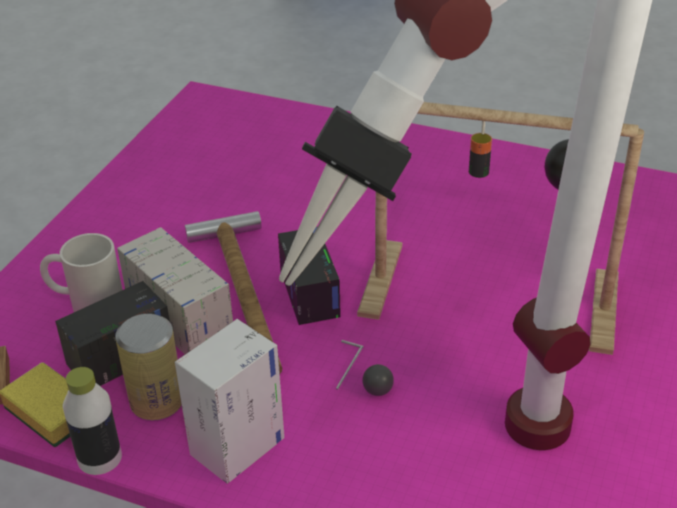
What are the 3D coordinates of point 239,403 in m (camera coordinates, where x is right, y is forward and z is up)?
(-0.108, 1.148, -0.163)

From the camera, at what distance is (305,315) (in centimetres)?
139.5

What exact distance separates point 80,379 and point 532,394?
19.89 inches

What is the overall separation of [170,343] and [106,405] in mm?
104

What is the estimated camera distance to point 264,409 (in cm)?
119.1

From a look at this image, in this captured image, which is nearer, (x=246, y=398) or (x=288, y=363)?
(x=246, y=398)

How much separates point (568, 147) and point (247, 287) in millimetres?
560

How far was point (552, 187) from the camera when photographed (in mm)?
1639

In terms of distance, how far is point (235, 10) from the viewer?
4.066 metres

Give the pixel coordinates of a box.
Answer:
(312, 284)

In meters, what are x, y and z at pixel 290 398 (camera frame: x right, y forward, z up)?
(-0.059, 1.301, -0.180)

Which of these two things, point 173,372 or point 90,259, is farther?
point 90,259

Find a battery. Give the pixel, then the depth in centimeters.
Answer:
[479,155], 127.4 centimeters

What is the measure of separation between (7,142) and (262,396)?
2449 millimetres

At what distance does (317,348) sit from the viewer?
136.9cm

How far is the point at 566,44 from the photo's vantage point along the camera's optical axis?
3799 millimetres

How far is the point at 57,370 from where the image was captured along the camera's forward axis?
134.7cm

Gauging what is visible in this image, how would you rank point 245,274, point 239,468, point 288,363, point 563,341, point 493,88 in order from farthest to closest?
1. point 493,88
2. point 245,274
3. point 288,363
4. point 239,468
5. point 563,341

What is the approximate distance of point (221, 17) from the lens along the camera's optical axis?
13.193ft
